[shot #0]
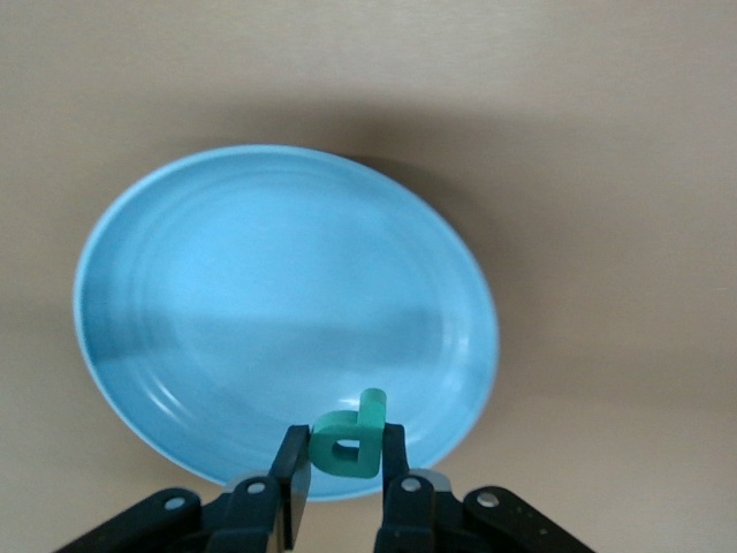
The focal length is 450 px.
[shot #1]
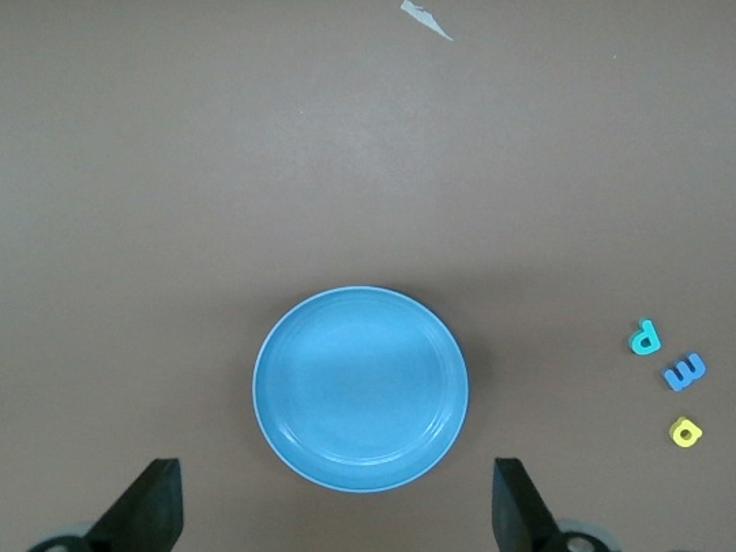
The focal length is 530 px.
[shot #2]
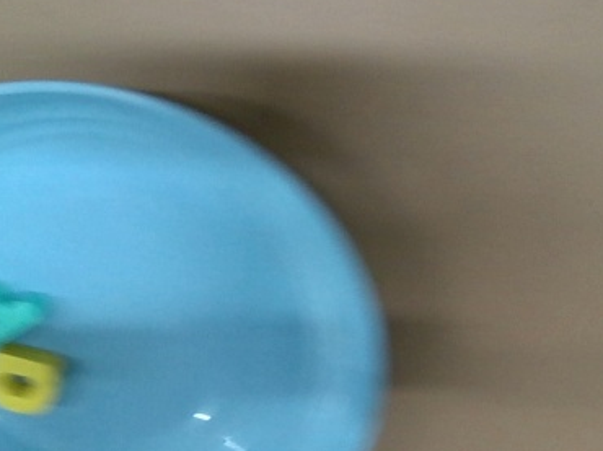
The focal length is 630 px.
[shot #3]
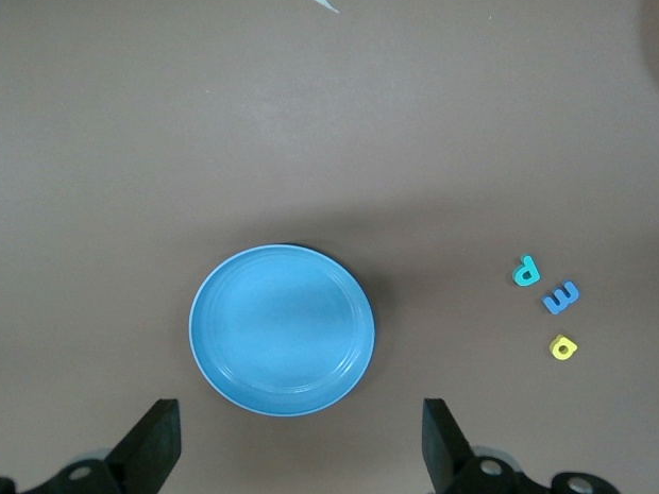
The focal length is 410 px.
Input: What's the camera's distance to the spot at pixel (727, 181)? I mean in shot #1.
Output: 47 centimetres
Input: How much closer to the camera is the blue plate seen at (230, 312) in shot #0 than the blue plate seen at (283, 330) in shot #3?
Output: 23 centimetres
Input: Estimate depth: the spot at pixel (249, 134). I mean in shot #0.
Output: 19 centimetres
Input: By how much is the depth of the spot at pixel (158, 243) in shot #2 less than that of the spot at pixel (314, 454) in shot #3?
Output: 28 centimetres
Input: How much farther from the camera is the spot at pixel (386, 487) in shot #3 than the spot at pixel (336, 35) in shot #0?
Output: 33 centimetres
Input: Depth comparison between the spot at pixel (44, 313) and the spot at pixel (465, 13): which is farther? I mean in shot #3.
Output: the spot at pixel (44, 313)
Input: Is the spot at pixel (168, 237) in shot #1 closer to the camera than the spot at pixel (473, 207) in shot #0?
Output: no
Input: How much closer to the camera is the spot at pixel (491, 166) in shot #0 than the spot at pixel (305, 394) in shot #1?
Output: 31 centimetres
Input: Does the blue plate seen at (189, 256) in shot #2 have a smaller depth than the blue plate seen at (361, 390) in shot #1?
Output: yes
